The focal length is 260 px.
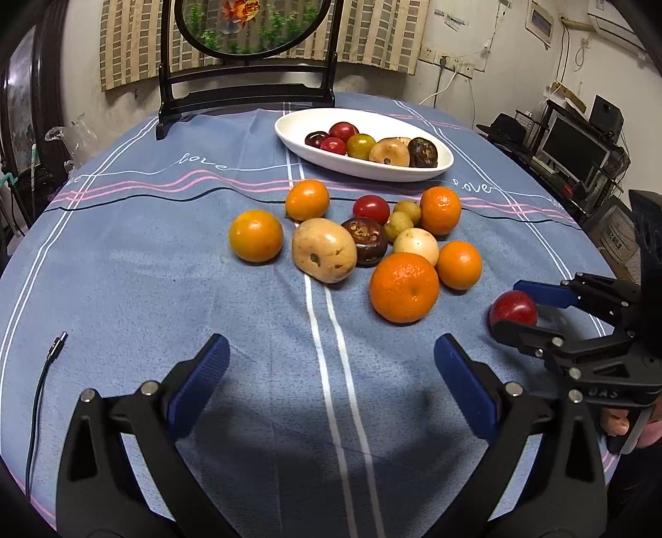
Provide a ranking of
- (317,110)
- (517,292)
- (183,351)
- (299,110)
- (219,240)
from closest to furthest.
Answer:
(183,351), (517,292), (219,240), (317,110), (299,110)

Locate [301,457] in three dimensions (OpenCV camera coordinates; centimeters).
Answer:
(-1.5, 9.5, 9.7)

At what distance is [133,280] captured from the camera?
14.8 centimetres

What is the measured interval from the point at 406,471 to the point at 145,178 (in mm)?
366

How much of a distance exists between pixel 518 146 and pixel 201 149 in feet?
4.53

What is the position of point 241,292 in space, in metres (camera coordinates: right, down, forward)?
(-0.059, 0.020, 0.161)

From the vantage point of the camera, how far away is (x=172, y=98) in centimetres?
36.4

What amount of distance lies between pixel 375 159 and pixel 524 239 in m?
0.21

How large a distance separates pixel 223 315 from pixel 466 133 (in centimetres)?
62.7

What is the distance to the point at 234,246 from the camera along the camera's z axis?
0.543ft

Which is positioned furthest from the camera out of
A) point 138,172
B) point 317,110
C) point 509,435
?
point 317,110

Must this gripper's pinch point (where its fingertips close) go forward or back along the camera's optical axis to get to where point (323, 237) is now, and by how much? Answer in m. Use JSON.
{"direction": "forward", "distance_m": 0.023}

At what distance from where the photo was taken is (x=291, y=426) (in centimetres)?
10.7

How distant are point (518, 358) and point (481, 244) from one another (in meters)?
0.12

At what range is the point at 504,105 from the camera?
1023 mm

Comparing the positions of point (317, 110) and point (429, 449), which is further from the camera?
point (317, 110)

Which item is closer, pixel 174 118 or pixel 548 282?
pixel 548 282

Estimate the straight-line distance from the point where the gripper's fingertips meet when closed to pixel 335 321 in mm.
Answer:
22

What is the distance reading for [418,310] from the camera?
14.5cm

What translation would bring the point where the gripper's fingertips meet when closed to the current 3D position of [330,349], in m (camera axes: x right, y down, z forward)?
(0.000, 0.015, 0.009)

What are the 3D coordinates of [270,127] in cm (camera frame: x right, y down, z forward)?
(-9.7, -21.8, 36.2)

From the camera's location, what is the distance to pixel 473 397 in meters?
0.07

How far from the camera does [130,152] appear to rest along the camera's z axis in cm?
28.8

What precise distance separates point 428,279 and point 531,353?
3.26 inches

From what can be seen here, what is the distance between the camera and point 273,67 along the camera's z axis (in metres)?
0.38

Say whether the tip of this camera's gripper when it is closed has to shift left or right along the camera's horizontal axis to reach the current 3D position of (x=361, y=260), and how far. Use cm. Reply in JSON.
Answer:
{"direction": "right", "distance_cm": 2.2}

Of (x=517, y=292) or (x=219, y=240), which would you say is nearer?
(x=517, y=292)
